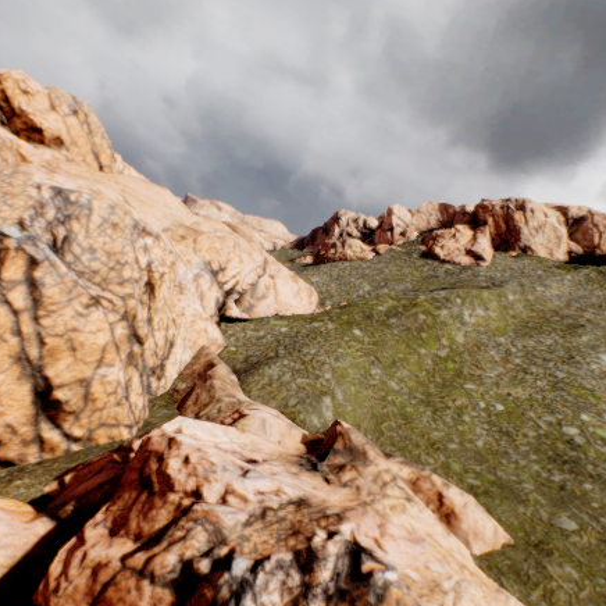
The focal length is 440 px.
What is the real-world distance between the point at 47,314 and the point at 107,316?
326 cm

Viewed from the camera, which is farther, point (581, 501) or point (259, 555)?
point (581, 501)

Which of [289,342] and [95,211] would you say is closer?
[95,211]

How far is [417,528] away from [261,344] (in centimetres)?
2339

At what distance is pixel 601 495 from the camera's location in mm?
26005

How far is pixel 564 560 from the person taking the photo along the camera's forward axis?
20.2 m

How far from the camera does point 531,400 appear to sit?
38.9 m

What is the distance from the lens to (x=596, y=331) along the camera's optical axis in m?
54.3

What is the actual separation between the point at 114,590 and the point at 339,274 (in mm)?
66500

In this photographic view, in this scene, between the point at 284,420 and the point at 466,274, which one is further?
the point at 466,274

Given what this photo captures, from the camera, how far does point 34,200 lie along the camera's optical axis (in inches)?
954

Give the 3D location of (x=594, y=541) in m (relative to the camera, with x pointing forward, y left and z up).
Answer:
(21.68, -15.44, -12.63)

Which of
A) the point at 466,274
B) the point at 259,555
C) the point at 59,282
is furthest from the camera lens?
the point at 466,274

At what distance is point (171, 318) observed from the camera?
33623mm

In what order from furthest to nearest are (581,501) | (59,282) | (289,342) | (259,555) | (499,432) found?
(289,342) → (499,432) → (581,501) → (59,282) → (259,555)

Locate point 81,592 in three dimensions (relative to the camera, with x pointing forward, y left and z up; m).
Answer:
(12.84, 6.68, -8.77)

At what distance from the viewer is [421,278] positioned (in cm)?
7527

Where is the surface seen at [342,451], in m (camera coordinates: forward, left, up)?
(24.29, -2.27, -8.43)

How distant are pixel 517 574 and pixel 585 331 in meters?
44.0

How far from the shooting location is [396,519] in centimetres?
1885

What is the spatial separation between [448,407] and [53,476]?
28.7m

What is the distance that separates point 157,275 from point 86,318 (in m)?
6.72

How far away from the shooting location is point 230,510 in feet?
45.4
